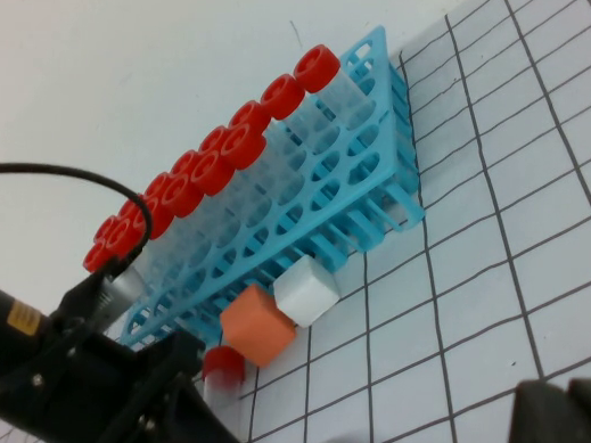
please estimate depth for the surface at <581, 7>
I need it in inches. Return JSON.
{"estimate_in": 17.5}
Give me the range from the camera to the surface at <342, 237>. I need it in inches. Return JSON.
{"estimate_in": 17.0}
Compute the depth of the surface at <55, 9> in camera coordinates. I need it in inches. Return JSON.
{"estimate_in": 22.9}
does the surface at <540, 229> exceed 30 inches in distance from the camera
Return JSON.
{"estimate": false}
